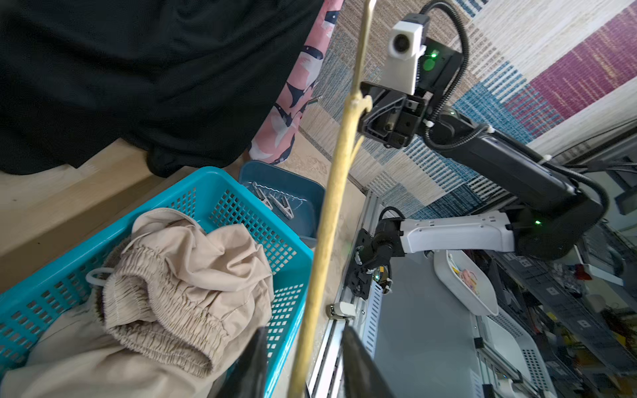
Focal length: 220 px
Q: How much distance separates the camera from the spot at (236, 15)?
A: 24.7 centimeters
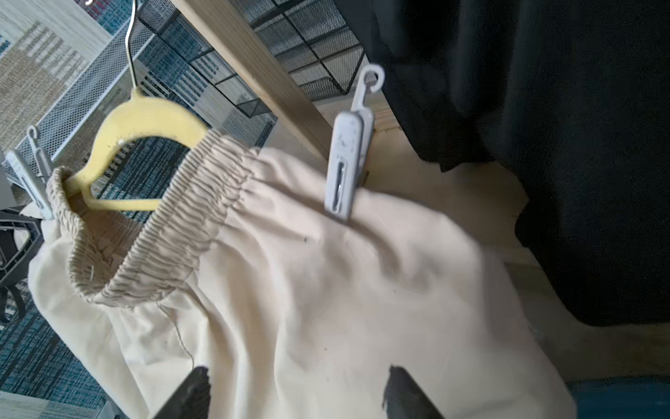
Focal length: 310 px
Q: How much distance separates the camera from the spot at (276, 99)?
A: 38.4 centimeters
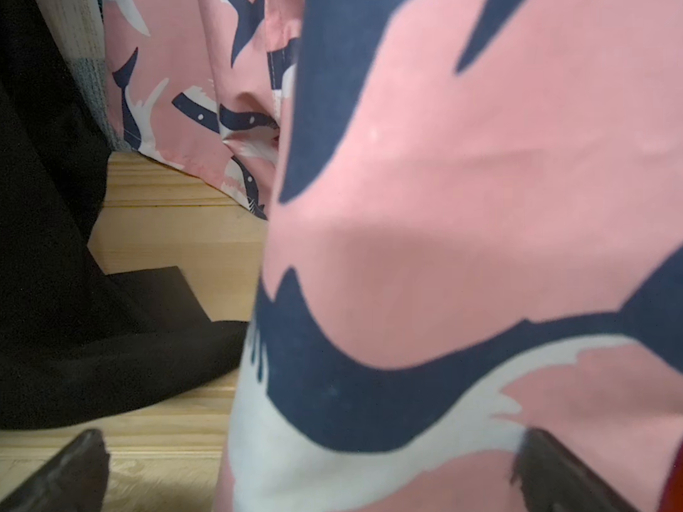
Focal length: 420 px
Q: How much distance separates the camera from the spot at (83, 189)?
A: 37.1 centimeters
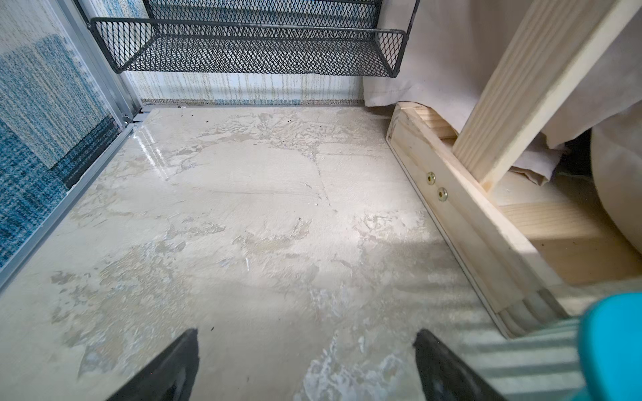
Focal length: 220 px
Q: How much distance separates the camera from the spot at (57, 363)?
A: 14.9 centimeters
